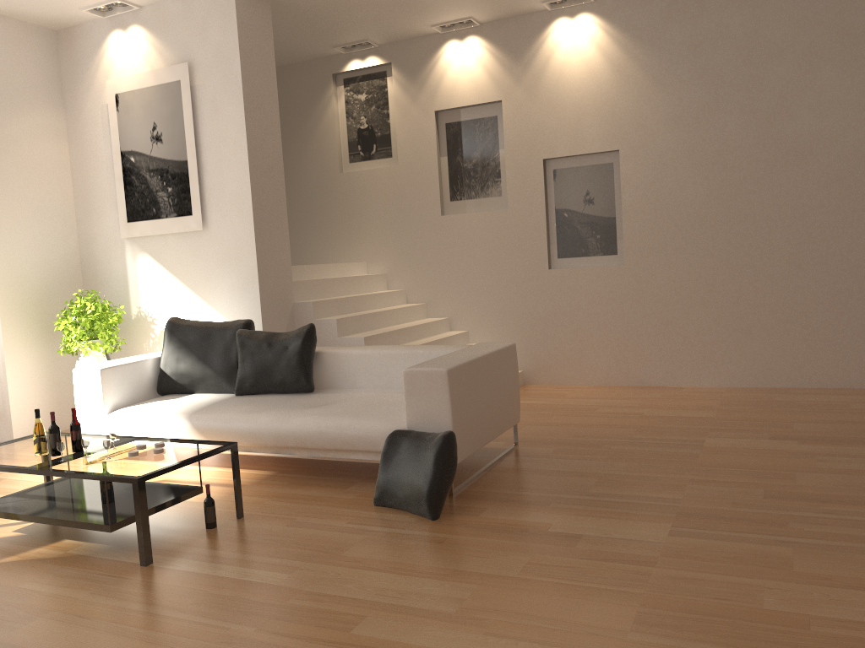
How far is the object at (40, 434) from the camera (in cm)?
413.4
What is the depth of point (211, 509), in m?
3.990
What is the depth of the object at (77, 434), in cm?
415.3
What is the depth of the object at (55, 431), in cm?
409.2
